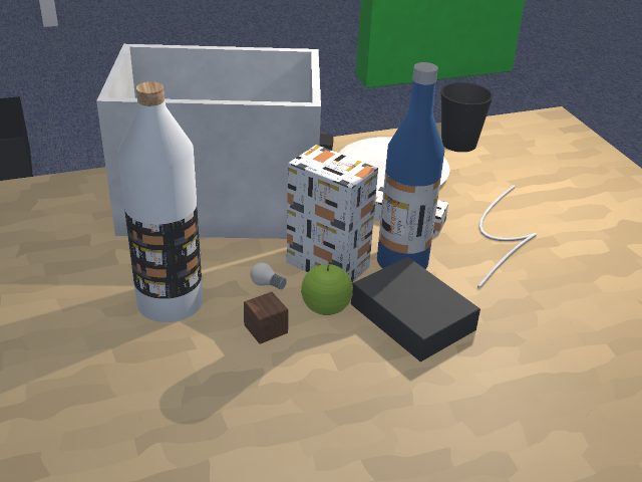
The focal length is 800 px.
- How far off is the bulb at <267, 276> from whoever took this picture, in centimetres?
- roughly 108.9 centimetres
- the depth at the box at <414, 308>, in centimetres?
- roughly 102.2 centimetres
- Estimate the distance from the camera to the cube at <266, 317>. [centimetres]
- roughly 99.3 centimetres
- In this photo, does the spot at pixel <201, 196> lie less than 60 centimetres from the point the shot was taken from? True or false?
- false
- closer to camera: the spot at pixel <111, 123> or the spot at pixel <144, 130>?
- the spot at pixel <144, 130>
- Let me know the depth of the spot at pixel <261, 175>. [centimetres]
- roughly 113.7 centimetres
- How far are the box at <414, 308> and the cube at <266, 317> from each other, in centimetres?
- roughly 19.1 centimetres
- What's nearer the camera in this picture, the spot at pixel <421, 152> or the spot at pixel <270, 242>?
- the spot at pixel <421, 152>
